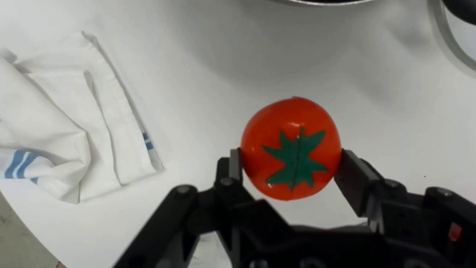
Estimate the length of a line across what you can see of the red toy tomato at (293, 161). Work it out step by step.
Real span: about 5.6 cm
Opposite edges: (276, 102), (304, 197)
Span in the image = sqrt((304 - 276)^2 + (197 - 102)^2) = 99 px
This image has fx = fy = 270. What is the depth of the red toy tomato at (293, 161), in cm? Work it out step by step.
Distance = focal length * real span / span in the image = 270 * 5.6 / 99 = 15.3 cm
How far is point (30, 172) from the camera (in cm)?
30.4
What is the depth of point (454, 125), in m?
0.332
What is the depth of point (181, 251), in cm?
9.8
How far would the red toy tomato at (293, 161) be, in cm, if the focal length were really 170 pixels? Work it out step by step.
Distance = focal length * real span / span in the image = 170 * 5.6 / 99 = 9.6 cm
